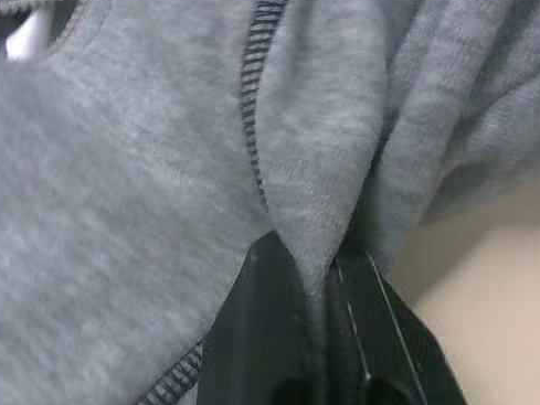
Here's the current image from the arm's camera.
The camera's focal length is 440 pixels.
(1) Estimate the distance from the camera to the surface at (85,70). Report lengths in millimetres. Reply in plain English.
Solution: About 105 mm from the camera.
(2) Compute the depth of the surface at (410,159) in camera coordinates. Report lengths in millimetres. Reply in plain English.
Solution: It's 82 mm away.
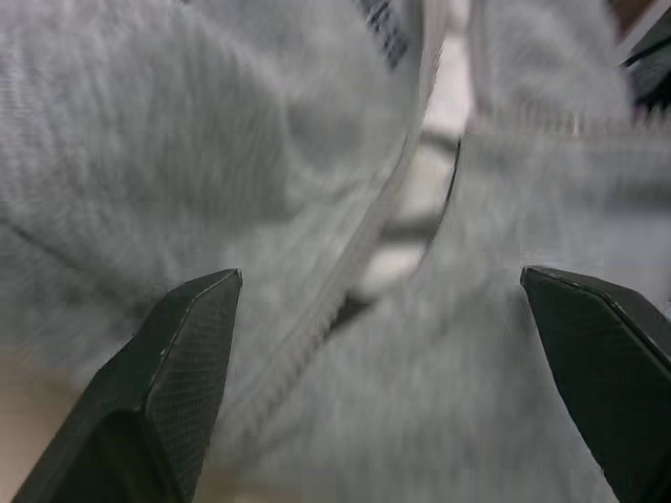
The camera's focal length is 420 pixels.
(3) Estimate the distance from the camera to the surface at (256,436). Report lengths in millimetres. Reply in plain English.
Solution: About 91 mm from the camera.
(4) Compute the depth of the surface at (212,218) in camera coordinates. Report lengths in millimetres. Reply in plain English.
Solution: It's 91 mm away.
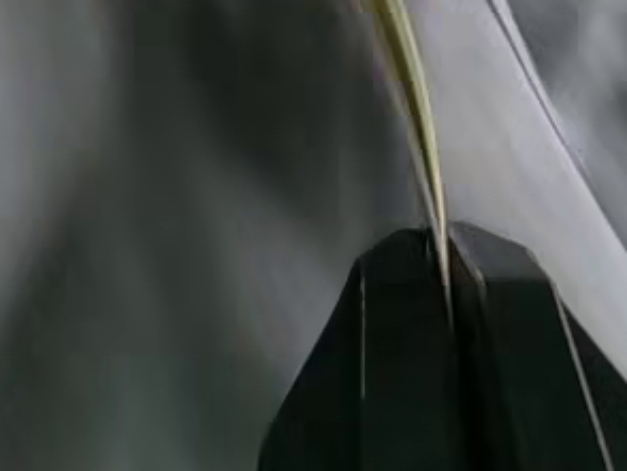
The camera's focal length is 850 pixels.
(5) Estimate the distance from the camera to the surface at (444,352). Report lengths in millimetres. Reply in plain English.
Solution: About 71 mm from the camera.
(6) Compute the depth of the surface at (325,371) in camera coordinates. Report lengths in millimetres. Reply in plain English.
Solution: It's 70 mm away.
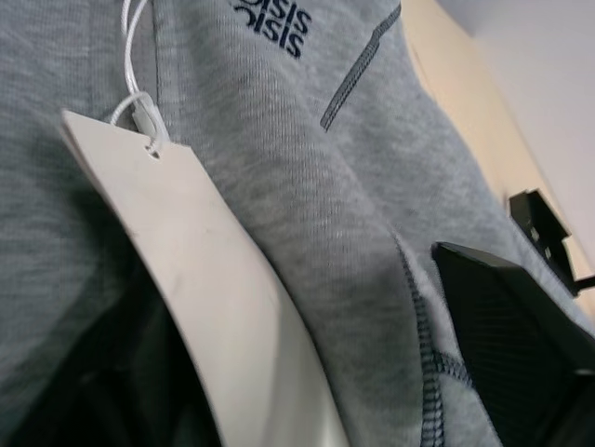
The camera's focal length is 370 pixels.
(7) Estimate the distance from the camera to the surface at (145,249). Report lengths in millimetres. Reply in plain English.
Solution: About 66 mm from the camera.
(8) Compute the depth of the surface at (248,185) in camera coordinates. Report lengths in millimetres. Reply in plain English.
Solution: It's 105 mm away.
